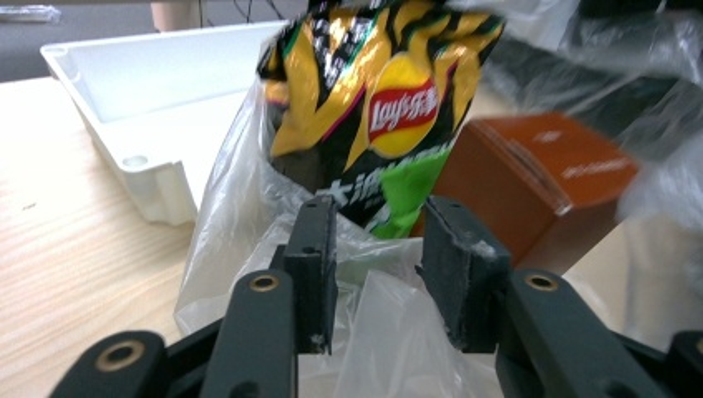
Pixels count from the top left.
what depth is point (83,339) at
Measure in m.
0.225

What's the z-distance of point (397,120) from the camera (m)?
0.187

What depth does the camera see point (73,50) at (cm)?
31.9

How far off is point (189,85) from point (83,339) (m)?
0.286

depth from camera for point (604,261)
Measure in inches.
14.0

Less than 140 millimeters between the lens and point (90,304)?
Nope.

